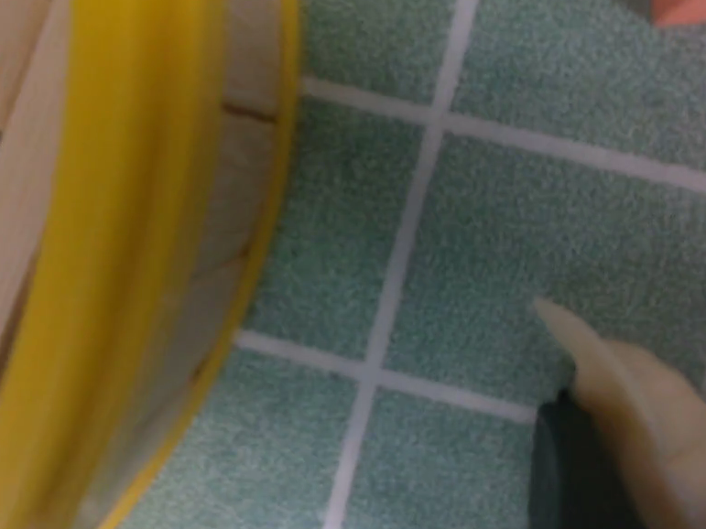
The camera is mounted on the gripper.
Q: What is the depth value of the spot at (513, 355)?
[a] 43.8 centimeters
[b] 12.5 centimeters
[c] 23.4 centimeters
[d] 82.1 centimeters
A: [b]
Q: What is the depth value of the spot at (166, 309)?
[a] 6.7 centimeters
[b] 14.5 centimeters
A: [a]
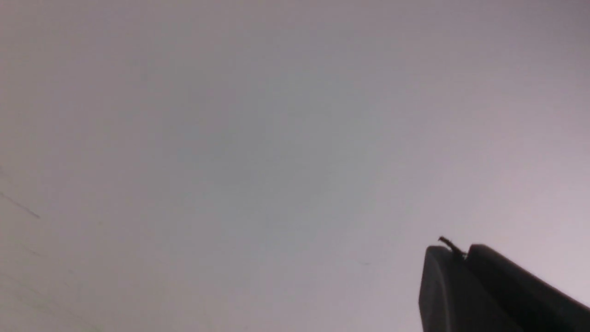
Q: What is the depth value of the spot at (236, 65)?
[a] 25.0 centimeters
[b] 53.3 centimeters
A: [b]
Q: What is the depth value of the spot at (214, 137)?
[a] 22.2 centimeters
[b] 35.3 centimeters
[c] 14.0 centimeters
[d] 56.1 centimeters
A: [d]
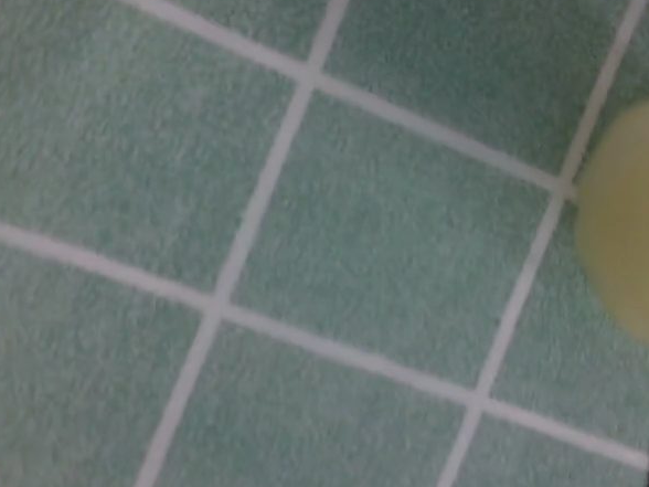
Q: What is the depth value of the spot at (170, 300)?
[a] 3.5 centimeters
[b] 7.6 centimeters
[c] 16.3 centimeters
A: [c]
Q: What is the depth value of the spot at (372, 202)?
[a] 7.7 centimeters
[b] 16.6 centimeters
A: [b]
